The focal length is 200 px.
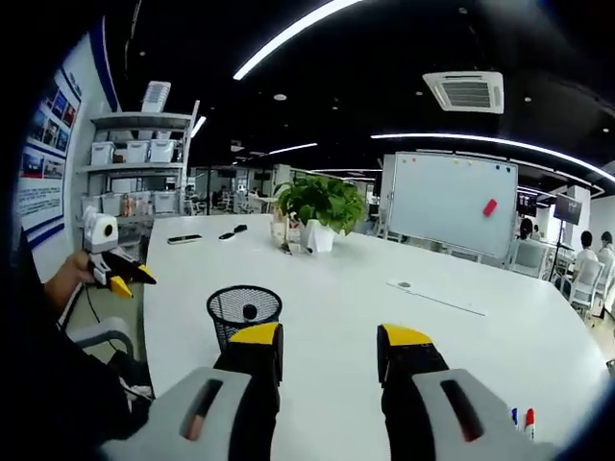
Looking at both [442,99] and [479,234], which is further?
[442,99]

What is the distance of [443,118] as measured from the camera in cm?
261.2

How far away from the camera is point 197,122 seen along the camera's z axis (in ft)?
11.041

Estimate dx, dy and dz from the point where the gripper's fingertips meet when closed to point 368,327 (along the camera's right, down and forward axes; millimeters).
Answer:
(73, 116, 209)

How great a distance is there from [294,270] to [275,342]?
519mm

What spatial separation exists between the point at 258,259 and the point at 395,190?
3.664ft

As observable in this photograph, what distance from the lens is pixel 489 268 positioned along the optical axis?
28.12 inches

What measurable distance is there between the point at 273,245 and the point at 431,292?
2.096ft

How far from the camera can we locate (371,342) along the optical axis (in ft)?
0.967

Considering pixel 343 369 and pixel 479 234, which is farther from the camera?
pixel 479 234

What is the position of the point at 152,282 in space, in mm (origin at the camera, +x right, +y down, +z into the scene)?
(-310, 88, 264)

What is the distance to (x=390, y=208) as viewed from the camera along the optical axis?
4.666 ft

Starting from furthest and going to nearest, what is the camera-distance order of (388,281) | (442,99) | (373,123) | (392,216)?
(373,123), (442,99), (392,216), (388,281)

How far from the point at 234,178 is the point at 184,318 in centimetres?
607.4

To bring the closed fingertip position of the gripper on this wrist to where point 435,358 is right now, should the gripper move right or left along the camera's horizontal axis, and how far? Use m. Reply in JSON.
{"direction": "right", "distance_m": 0.037}

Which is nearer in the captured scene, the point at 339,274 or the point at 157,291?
the point at 157,291

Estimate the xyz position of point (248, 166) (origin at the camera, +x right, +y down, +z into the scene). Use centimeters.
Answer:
(-225.0, -207.1, 563.2)

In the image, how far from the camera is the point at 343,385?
203 mm

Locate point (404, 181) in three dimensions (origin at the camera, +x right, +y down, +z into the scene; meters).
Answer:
(0.581, -0.375, 1.328)

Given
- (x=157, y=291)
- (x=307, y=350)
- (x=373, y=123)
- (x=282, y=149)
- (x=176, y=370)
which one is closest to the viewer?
(x=176, y=370)

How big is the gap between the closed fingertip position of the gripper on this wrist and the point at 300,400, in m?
0.149

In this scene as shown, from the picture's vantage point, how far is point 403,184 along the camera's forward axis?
1.333 metres

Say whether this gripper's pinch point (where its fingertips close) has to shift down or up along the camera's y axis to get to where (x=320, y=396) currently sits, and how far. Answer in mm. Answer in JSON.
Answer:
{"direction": "down", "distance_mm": 136}

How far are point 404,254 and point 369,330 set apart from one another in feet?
2.138

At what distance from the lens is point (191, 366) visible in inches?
7.27

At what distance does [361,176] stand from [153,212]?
5.015 metres

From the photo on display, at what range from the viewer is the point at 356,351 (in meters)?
0.274
